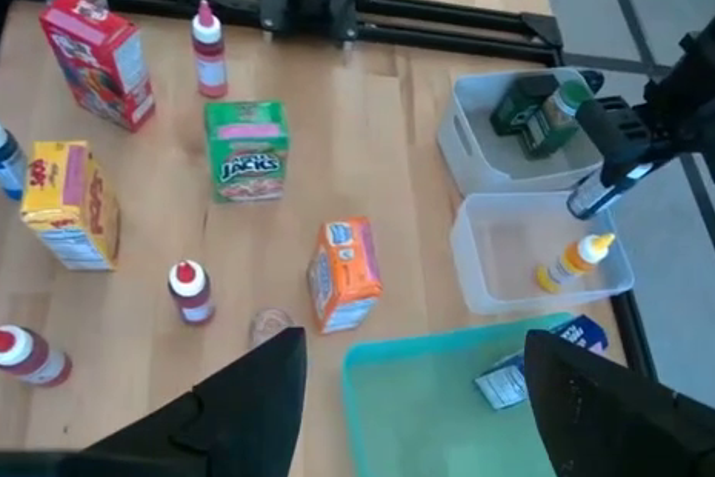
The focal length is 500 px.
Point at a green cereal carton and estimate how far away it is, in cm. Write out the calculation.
Pixel: (245, 123)
Opposite edges: (209, 151), (286, 151)
Apparent size = 286 - 209 = 77 px
Physical size ≈ 7.0 cm
Distance from the camera = focal length · physical size / apparent size = 500 · 7.0 / 77 = 45.5 cm
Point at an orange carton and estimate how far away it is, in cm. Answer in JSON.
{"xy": [343, 274], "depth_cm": 41.2}
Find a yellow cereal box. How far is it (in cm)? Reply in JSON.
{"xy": [71, 213], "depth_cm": 38.6}
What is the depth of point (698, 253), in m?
1.794
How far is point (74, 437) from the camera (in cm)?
43.1
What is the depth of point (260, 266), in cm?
53.0
